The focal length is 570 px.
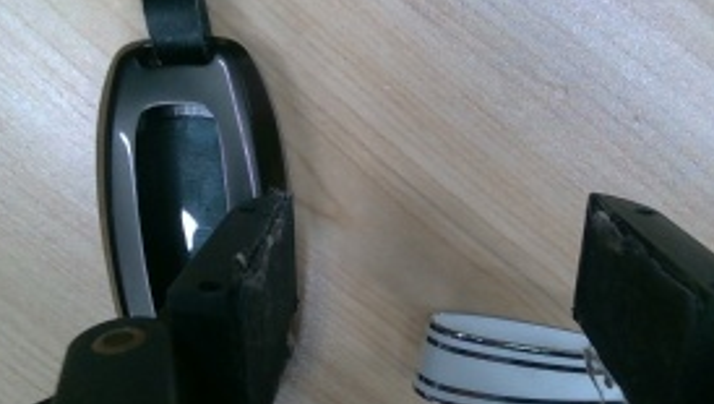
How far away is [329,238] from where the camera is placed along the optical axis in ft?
0.457

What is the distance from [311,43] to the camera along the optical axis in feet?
0.438

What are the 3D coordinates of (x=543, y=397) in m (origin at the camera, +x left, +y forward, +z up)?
(-0.041, 0.122, -0.043)

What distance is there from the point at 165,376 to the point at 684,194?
127 mm

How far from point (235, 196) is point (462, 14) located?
0.067 metres

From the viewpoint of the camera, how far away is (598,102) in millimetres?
133

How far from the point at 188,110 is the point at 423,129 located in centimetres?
5.3

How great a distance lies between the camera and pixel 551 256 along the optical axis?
0.454 feet

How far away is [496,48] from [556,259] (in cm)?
5.4

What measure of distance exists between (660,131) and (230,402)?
117 mm

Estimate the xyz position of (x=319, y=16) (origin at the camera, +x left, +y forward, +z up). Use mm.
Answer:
(8, 133, 43)

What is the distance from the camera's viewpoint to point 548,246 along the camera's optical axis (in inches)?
5.43

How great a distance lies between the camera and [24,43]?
0.445 ft

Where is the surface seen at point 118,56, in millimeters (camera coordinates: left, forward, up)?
(50, 124, 31)

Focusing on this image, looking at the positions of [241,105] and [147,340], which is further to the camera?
[241,105]

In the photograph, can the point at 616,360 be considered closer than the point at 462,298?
Yes

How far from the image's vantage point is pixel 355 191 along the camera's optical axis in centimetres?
13.8

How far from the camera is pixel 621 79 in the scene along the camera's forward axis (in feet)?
0.434

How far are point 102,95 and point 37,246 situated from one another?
0.044 metres

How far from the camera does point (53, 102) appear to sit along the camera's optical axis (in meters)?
0.137
